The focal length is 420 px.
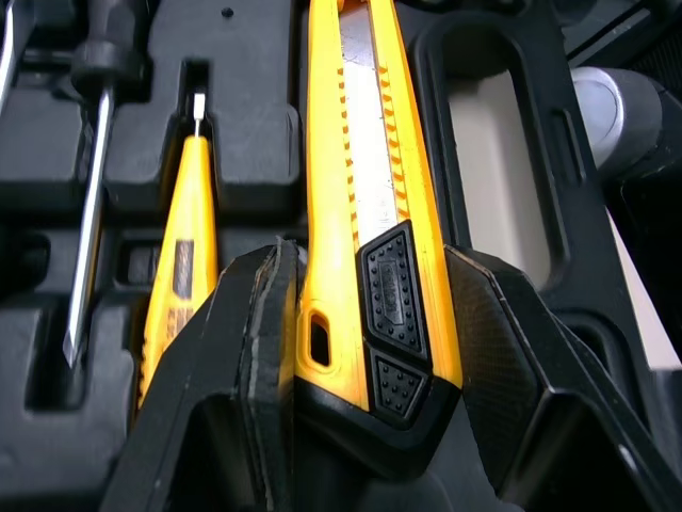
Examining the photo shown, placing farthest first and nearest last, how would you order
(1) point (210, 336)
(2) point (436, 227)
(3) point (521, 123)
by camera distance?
(3) point (521, 123) → (2) point (436, 227) → (1) point (210, 336)

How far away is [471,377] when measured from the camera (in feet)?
0.26

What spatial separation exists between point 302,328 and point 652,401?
93 millimetres

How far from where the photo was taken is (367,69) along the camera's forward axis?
120 mm

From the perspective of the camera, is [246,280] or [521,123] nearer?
[246,280]

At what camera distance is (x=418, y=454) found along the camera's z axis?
0.261ft

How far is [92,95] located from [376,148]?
0.08 meters

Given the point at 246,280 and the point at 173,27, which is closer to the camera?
the point at 246,280

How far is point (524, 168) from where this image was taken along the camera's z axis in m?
0.14

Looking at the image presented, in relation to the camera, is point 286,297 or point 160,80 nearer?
point 286,297

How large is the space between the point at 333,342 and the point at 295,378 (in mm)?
10

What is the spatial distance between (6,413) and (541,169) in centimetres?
15.1

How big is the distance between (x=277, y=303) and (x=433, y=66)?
0.10m

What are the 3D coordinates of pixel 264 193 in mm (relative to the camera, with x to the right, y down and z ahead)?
(-20, -16, 107)

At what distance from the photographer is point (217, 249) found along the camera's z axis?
0.353 ft

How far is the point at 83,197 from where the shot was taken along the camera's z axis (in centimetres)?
10.4

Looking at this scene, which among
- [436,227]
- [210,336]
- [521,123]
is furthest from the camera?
[521,123]

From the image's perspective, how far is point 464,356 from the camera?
83 mm

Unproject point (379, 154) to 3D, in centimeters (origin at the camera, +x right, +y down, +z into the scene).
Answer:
(1.0, -2.6, 10.8)

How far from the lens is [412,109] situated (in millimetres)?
121

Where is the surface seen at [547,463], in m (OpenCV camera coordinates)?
(0.031, 0.031, 0.062)

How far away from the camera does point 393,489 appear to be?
9.5cm

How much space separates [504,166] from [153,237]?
4.30 inches
